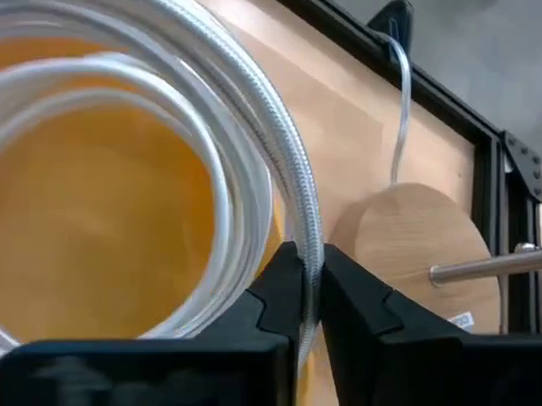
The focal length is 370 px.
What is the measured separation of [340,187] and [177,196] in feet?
0.433

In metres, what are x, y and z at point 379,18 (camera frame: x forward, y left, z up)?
(0.364, -0.109, 0.185)

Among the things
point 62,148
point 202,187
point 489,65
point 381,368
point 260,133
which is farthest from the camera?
point 489,65

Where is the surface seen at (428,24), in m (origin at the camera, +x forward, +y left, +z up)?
(2.003, -0.873, 0.992)

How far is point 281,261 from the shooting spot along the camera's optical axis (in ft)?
0.306

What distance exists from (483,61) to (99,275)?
2596 millimetres

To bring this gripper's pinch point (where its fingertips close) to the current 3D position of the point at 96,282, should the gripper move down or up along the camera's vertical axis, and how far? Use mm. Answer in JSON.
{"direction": "down", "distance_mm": 22}

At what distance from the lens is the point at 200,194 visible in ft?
0.740

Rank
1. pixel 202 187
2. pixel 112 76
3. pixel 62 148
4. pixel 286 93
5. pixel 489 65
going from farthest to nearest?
1. pixel 489 65
2. pixel 286 93
3. pixel 202 187
4. pixel 62 148
5. pixel 112 76

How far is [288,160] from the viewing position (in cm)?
9.2

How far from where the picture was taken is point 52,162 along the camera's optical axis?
191mm

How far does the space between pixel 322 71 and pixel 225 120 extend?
0.768 ft

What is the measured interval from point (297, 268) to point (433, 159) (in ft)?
1.009

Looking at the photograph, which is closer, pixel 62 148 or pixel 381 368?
pixel 381 368

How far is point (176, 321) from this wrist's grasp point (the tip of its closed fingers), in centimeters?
7.2

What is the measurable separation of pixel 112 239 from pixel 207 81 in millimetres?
131

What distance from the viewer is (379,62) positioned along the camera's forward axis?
35.1 centimetres

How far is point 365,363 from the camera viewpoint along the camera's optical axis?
68 mm

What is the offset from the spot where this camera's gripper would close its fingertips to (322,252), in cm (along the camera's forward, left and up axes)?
(-1.5, 0.0, 0.5)

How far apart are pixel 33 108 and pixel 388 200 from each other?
0.692 ft

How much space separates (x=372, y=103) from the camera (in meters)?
0.343

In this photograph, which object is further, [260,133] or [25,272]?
[25,272]

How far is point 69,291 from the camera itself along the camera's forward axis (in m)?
0.179

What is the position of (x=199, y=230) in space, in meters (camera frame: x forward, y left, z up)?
(0.218, 0.042, -0.016)

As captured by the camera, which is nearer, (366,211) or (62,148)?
(62,148)

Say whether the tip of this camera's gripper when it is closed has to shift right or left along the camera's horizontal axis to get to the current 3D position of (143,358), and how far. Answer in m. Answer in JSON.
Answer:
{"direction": "left", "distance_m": 0.025}

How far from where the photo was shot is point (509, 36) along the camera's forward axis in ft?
8.183
